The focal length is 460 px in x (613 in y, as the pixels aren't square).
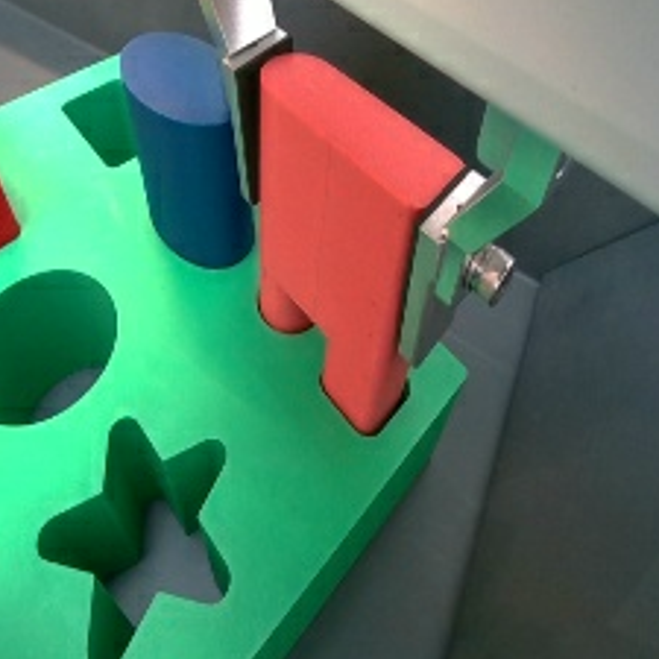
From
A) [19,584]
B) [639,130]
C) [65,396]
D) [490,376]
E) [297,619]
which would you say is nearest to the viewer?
[639,130]

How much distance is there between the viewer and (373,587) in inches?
7.09

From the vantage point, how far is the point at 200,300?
173 millimetres

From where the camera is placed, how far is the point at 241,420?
0.152m

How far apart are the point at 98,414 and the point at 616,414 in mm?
189

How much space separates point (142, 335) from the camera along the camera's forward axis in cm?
16.2

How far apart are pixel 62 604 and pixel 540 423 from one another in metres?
0.184

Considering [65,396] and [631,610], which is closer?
[631,610]

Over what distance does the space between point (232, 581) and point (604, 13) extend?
0.125 meters

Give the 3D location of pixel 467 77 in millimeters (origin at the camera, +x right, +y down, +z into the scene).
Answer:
(23, -32, 77)

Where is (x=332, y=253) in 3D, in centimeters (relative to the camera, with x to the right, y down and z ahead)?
(0.1, -1.6, 13.1)

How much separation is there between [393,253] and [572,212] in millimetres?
178

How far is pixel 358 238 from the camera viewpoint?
0.397 ft

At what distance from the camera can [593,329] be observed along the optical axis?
21.3 centimetres

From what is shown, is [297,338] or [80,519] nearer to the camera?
[80,519]

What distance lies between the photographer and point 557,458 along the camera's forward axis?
0.184 metres

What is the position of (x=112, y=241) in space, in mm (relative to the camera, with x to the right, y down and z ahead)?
(-88, -27, 182)

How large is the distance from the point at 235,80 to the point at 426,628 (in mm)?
160

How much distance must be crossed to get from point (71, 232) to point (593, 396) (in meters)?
0.219

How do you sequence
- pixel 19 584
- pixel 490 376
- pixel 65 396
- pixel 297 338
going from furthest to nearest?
pixel 490 376 → pixel 65 396 → pixel 297 338 → pixel 19 584

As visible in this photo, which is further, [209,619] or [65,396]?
[65,396]

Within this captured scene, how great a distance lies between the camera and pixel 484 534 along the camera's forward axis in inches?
7.36

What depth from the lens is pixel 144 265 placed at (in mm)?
179
